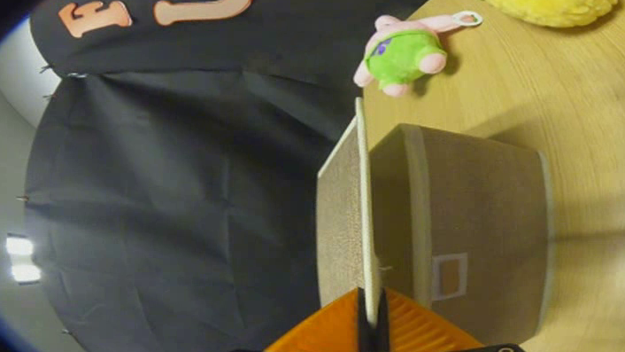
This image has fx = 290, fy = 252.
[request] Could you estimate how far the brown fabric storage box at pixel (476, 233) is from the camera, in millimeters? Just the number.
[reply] 168
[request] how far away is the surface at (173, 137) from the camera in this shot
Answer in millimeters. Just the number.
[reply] 858
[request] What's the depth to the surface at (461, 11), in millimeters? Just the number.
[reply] 345
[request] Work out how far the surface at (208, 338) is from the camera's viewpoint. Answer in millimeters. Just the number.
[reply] 774
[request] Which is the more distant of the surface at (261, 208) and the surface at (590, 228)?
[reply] surface at (261, 208)
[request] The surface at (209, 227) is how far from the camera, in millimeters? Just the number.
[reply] 856
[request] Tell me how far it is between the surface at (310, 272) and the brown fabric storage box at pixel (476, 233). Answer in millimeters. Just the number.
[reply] 827
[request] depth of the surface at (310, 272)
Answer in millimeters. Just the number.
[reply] 919
